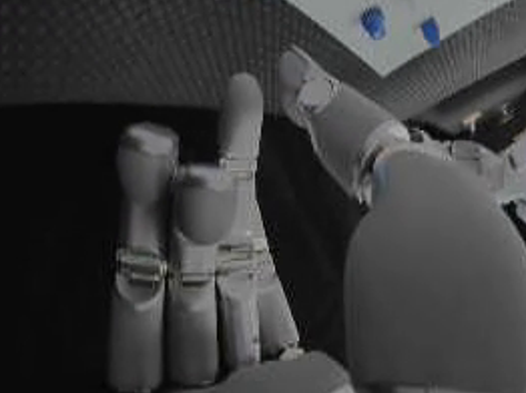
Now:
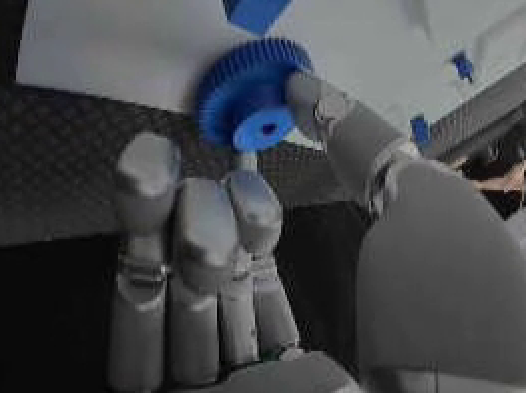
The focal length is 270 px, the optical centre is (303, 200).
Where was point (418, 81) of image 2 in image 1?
out of view
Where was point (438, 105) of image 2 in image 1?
[450, 11]
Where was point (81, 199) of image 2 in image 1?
[98, 45]
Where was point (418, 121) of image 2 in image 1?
[430, 25]
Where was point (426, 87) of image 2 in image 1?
out of view
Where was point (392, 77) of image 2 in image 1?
out of view
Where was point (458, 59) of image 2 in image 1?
out of view
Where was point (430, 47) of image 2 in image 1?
out of view
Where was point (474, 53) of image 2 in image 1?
out of view
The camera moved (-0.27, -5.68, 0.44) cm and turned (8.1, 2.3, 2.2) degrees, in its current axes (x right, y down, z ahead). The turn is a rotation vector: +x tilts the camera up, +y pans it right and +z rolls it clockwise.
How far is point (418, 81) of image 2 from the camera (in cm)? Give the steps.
In image 1: out of view, so can't triangulate
Depth by eye ≈ 20.3 cm
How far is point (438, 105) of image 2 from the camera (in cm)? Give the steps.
In image 1: (450, 11)
Lens distortion: too large to triangulate
Depth by eye ≈ 28.3 cm
